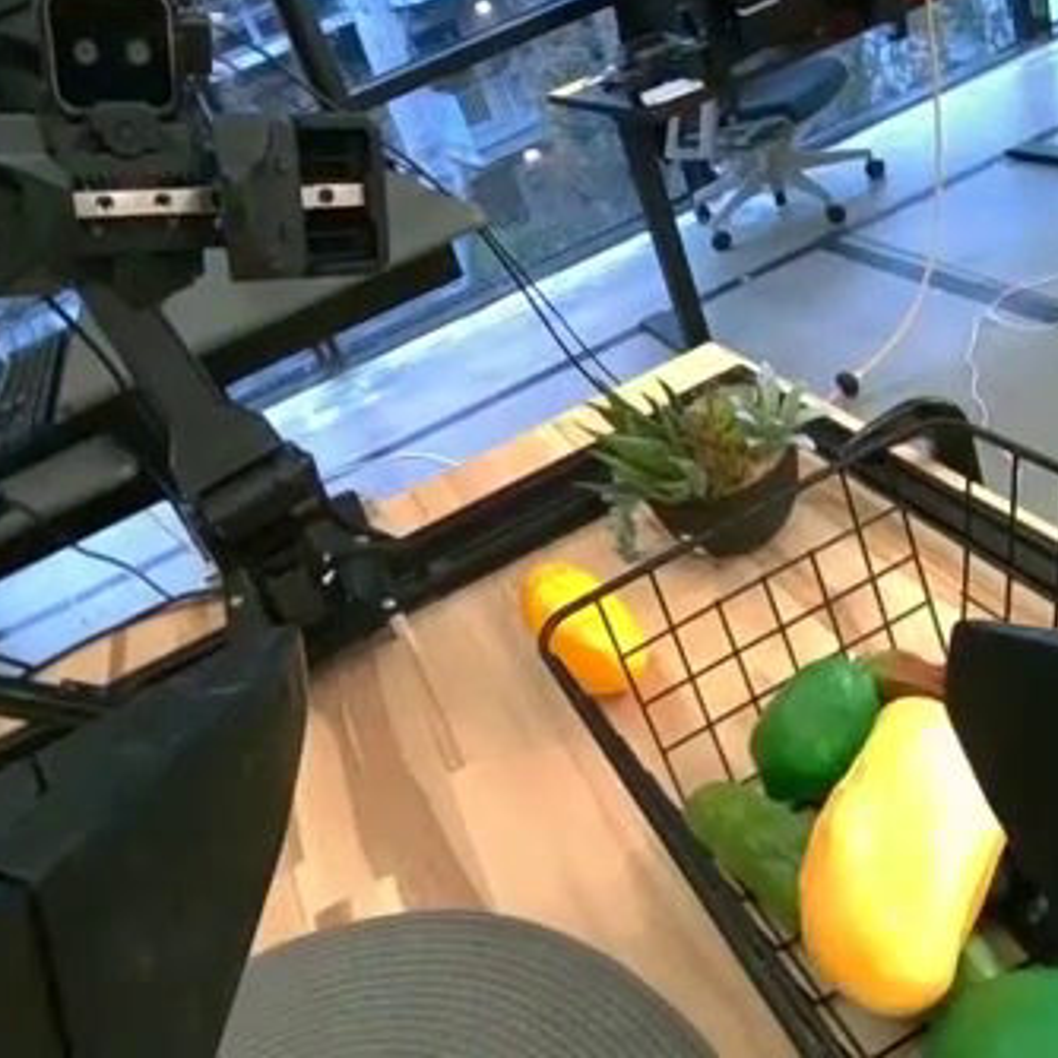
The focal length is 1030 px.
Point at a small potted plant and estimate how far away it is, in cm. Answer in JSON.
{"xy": [695, 454], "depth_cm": 60.3}
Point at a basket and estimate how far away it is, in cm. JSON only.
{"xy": [948, 530], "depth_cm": 58.4}
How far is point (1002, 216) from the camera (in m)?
3.06
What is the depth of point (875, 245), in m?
3.20
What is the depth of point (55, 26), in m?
0.37
